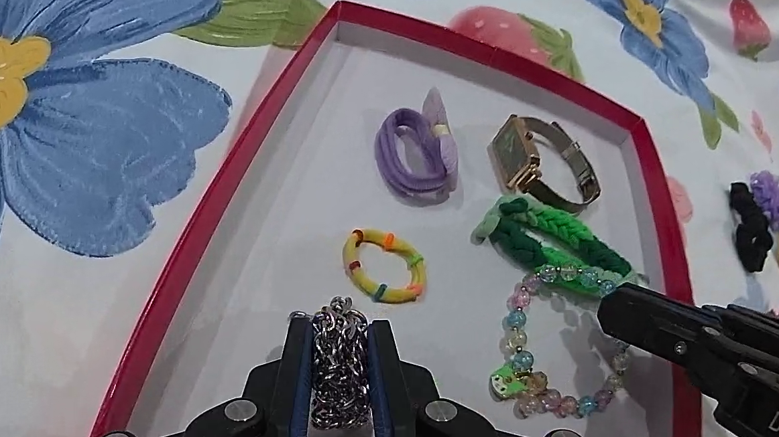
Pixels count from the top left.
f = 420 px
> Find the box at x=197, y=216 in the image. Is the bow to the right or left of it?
Right
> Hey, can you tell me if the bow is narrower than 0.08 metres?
Yep
